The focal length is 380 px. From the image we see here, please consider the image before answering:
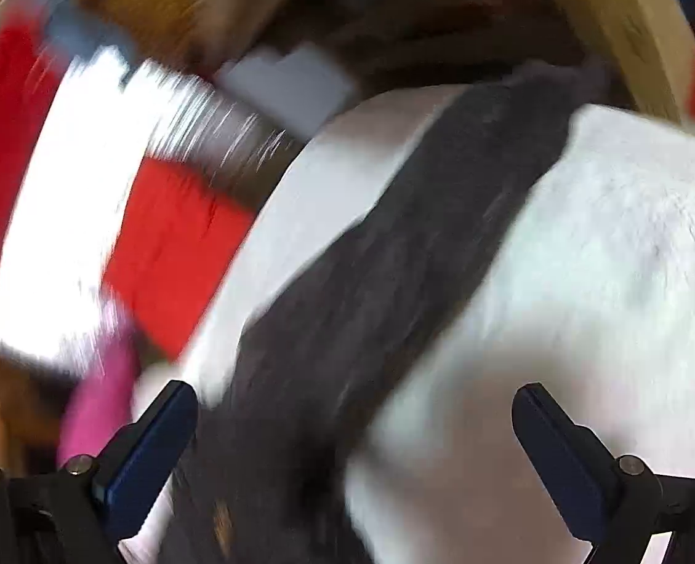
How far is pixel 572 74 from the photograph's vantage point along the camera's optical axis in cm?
22.8

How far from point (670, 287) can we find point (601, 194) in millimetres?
75

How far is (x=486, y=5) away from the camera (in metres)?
0.42

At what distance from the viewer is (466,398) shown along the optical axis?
0.21m

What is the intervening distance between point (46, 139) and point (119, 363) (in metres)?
0.62

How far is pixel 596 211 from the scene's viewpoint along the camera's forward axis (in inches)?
7.22

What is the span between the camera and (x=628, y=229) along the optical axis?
16.4 cm

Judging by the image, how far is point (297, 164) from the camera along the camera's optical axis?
2.152ft

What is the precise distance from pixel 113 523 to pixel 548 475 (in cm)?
11.0

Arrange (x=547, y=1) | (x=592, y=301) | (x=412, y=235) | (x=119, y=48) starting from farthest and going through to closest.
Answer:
(x=119, y=48) → (x=547, y=1) → (x=412, y=235) → (x=592, y=301)

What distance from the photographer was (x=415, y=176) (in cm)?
27.2

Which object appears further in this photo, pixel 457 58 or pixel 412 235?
pixel 457 58

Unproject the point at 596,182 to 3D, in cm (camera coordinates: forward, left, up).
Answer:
(19.0, -15.3, 6.0)

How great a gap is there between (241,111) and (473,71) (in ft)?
1.89

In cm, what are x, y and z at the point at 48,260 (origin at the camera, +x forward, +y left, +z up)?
(83.1, 85.4, 5.3)

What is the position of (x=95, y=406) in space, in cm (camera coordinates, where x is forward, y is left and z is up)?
(72.0, 60.1, -30.3)

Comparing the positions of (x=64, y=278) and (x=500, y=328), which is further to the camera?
(x=64, y=278)

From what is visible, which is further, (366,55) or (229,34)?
(366,55)

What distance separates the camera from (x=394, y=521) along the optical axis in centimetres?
20.6

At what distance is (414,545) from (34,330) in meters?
1.23

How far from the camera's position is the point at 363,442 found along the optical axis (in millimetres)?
258

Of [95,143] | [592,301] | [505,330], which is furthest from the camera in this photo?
[95,143]

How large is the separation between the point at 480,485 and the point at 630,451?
83 millimetres
